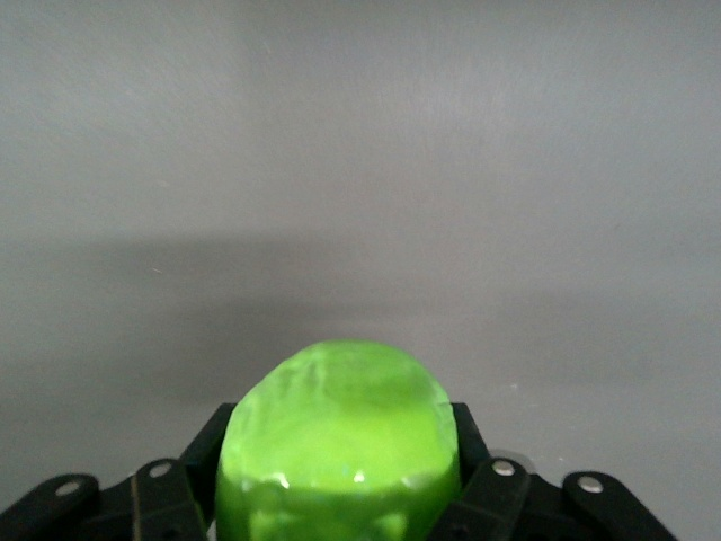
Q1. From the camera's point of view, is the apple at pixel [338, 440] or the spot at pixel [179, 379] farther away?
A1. I think the spot at pixel [179, 379].

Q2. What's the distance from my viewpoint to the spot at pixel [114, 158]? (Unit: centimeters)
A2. The depth is 29.0 cm.

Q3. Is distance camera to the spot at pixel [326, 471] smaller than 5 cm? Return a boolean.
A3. false

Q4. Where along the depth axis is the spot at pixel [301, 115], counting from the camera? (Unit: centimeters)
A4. Roughly 28.7 cm.

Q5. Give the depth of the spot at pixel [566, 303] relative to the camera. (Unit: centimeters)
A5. 32.9 cm.

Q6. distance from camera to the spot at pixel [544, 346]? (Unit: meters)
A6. Maybe 0.339 m.

